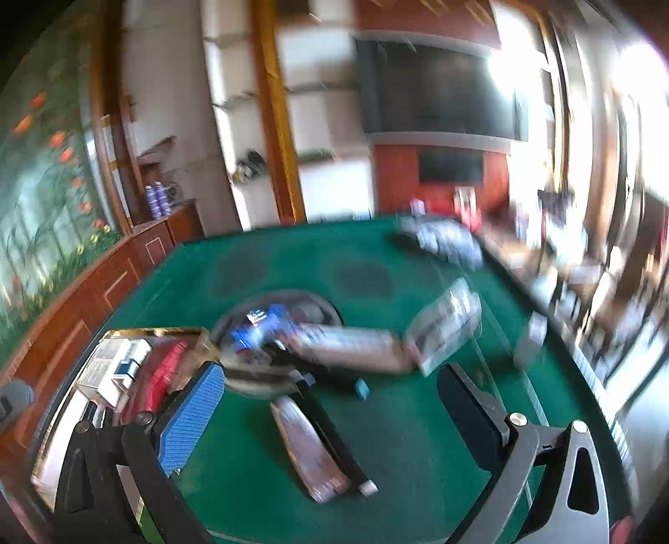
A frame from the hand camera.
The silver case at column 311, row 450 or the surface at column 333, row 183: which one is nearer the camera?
silver case at column 311, row 450
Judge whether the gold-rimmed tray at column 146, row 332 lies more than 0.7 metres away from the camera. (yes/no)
No
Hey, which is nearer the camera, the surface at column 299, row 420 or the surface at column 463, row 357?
surface at column 299, row 420
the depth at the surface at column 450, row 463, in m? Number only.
0.172
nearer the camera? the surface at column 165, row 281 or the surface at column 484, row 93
surface at column 165, row 281
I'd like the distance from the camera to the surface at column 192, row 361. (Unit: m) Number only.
0.271
